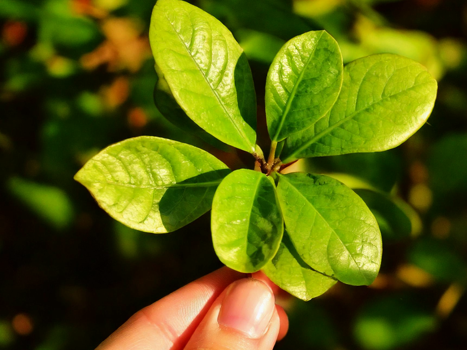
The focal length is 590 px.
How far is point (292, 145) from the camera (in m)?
0.142
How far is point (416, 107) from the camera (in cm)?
13.5
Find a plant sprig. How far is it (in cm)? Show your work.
Pixel: (297, 128)
Endpoints: (95, 156), (413, 133)
Span in pixels = sqrt((413 - 95)**2 + (156 - 133)**2) = 319 px
Physical span ~ 7.3 cm
Distance from the camera = focal length * physical span / span in pixels = 590 * 7.3 / 319 = 13.5 cm
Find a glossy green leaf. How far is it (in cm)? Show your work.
Pixel: (205, 71)
Endpoints: (163, 0), (252, 152)
Span in pixels = sqrt((252 - 163)**2 + (152 - 0)**2) = 176 px
Physical span ~ 4.0 cm
Distance from the camera = focal length * physical span / span in pixels = 590 * 4.0 / 176 = 13.4 cm
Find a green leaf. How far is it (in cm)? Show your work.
Pixel: (152, 183)
Endpoints: (74, 178), (218, 184)
Span in pixels = sqrt((218 - 74)**2 + (184 - 178)**2) = 144 px
Physical span ~ 3.3 cm
Distance from the camera = focal length * physical span / span in pixels = 590 * 3.3 / 144 = 13.5 cm
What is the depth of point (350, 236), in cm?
13.2
